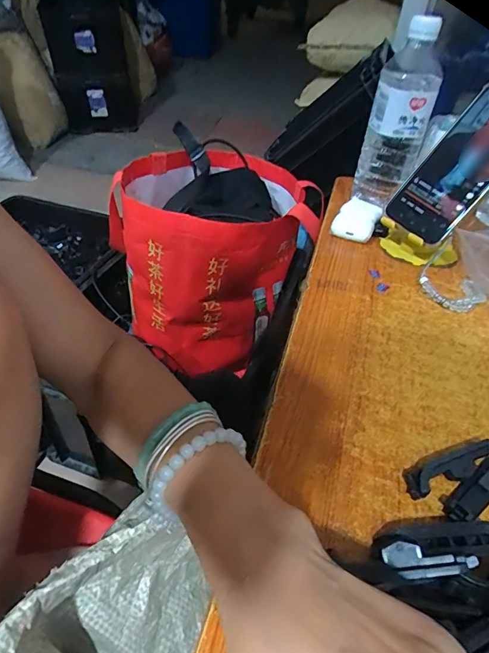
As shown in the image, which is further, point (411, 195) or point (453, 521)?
point (411, 195)

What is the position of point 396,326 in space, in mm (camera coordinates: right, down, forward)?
(145, 0, 388)

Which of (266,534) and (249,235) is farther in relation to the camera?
(249,235)

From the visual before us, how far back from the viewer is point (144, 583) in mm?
302

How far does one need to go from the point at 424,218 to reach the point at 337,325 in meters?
0.176

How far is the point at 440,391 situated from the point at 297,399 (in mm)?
120

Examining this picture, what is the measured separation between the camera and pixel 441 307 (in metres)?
0.414

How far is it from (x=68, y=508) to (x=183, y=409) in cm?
26.9

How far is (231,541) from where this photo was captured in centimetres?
17.3

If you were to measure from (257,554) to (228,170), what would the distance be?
2.346ft

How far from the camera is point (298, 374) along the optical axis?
0.331 m

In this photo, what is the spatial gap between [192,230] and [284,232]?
0.473 feet

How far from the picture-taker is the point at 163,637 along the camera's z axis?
0.303m

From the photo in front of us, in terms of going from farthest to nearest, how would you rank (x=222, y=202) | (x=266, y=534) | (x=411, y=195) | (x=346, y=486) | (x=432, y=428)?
(x=222, y=202)
(x=411, y=195)
(x=432, y=428)
(x=346, y=486)
(x=266, y=534)

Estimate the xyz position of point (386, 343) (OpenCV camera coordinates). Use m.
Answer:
(0.128, 0.015, 0.366)

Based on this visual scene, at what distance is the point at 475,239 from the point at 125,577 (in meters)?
0.457

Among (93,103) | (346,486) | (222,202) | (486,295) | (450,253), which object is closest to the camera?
(346,486)

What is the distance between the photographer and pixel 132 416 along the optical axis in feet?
0.792

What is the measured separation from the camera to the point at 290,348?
351 millimetres

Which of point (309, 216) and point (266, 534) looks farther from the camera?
point (309, 216)

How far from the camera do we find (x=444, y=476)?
26.6 cm

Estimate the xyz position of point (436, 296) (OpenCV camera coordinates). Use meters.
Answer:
(0.197, -0.031, 0.418)

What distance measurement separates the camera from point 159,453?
0.231 metres
